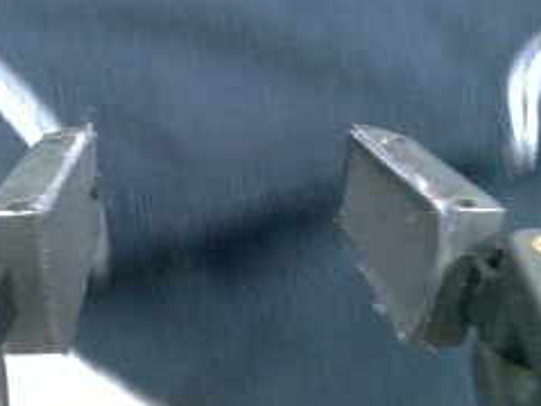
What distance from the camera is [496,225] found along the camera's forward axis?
86mm

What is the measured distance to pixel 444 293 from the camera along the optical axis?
0.288ft

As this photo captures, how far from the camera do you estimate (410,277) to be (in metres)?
0.093

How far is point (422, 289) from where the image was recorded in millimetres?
90

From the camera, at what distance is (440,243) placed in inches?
3.39

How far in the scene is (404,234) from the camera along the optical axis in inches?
3.76

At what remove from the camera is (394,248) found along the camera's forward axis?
99mm
